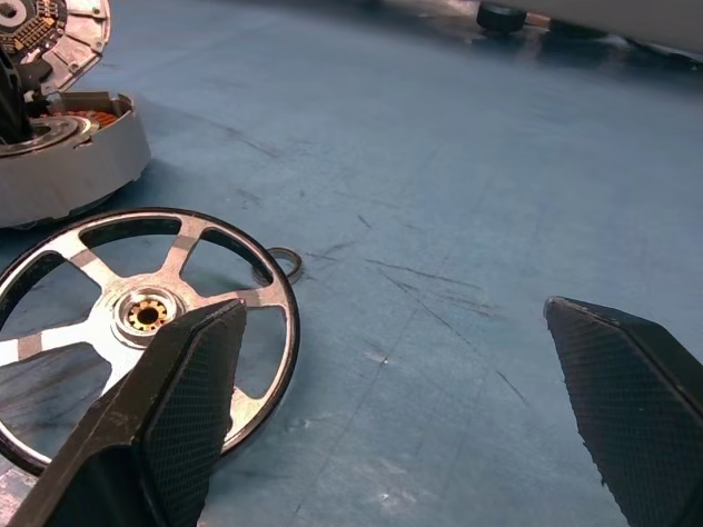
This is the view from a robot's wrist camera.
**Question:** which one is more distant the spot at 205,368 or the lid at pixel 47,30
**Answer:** The lid at pixel 47,30

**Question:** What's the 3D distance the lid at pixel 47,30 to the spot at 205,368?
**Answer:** 19.5cm

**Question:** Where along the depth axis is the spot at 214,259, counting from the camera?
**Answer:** 17.9cm

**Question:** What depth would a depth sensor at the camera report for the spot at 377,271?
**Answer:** 18.1cm

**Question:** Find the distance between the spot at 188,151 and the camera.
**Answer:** 24.5cm

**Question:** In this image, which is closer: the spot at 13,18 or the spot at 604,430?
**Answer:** The spot at 604,430

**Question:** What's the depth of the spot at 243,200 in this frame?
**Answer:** 21.3cm

